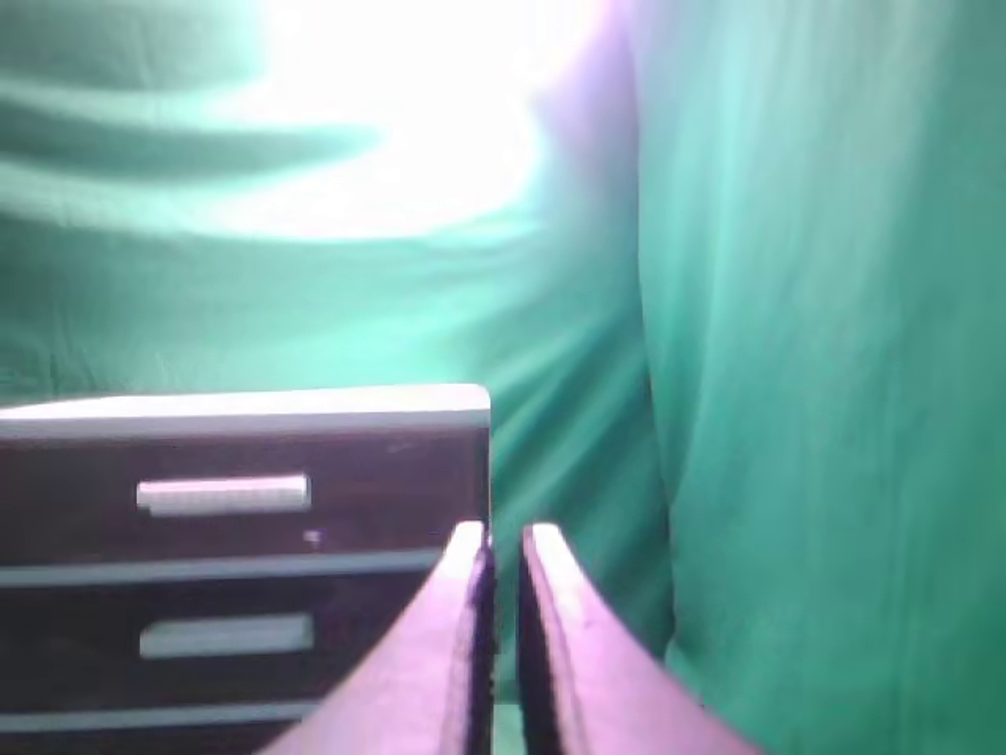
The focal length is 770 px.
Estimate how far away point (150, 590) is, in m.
0.482
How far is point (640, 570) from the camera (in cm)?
69.3
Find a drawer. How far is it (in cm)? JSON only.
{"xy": [222, 499], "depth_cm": 48.1}
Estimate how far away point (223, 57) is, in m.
0.681
